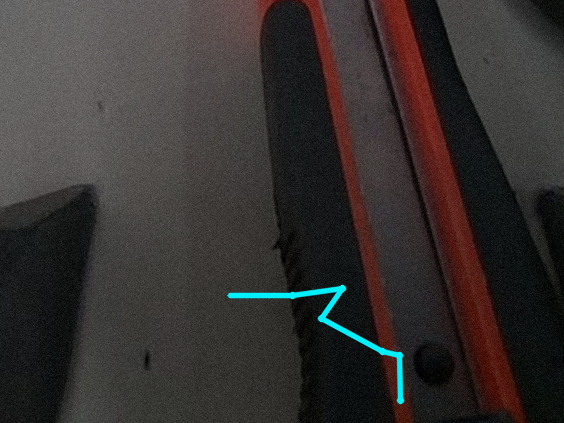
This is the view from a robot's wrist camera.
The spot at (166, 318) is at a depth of 9.5 cm.
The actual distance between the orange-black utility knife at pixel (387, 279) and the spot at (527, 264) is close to 1.7 cm.
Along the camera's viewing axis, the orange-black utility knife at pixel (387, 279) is 8.7 cm out.
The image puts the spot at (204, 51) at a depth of 11.5 cm.
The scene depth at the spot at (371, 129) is 9.9 cm.
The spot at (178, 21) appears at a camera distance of 11.7 cm.
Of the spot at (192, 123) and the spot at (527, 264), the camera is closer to the spot at (527, 264).
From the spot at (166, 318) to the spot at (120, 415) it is 1.4 cm.
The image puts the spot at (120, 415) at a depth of 8.9 cm.
